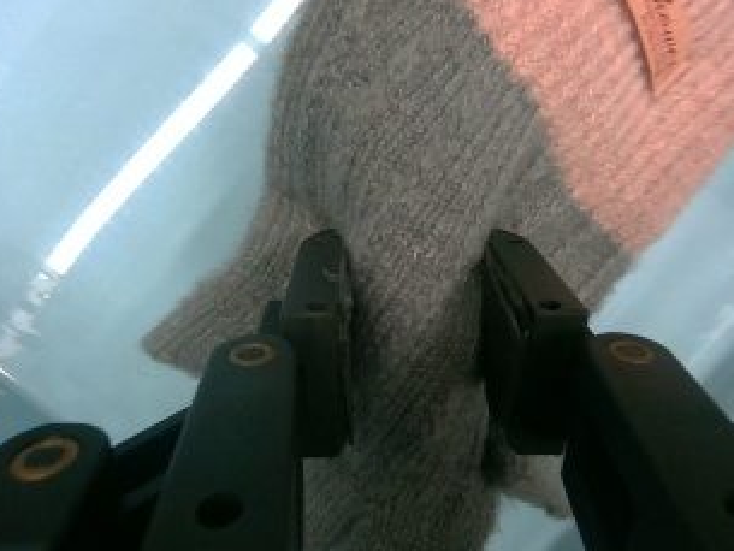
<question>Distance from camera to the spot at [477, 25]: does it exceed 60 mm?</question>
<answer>yes</answer>
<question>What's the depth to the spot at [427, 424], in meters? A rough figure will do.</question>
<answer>Around 0.10 m.</answer>
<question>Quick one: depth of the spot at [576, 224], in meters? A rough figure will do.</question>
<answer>Approximately 0.12 m.</answer>
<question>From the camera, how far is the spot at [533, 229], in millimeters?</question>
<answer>The spot at [533, 229] sits about 114 mm away.</answer>
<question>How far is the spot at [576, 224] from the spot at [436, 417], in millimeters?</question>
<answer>That's roughly 53 mm.</answer>
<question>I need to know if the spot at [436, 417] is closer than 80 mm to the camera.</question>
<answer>no</answer>
